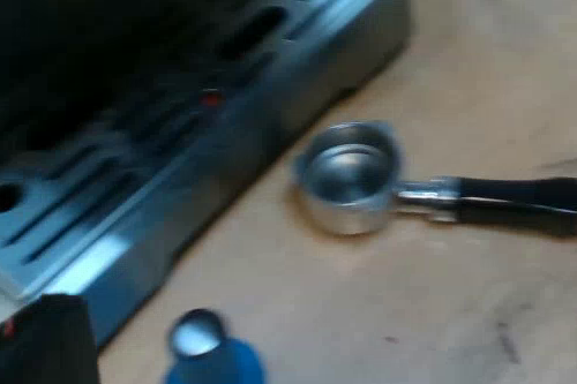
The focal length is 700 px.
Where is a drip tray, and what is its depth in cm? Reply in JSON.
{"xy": [79, 195], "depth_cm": 35.4}
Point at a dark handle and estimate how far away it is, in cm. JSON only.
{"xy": [545, 205], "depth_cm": 38.4}
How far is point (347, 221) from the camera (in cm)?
38.5
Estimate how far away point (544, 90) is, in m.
0.471
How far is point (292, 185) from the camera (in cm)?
42.5
